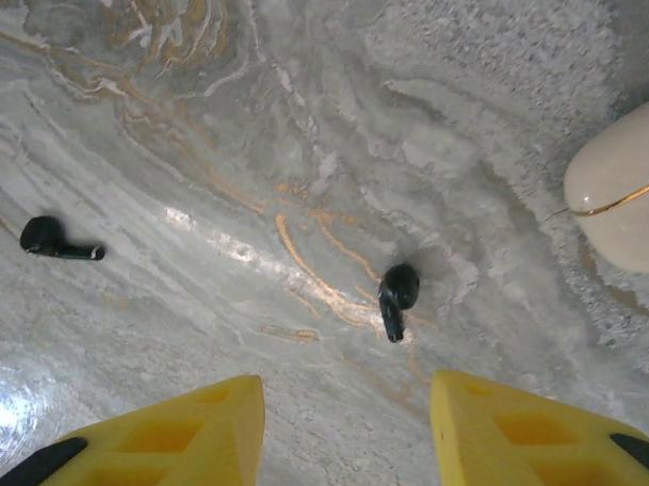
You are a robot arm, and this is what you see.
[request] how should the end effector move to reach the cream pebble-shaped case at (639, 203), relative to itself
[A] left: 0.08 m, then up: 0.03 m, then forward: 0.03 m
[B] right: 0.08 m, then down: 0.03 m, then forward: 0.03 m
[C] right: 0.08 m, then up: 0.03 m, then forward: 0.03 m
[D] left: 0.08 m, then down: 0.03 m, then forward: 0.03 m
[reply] C
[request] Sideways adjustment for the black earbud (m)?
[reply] right: 0.02 m
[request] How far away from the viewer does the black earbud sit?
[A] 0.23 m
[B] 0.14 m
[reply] B
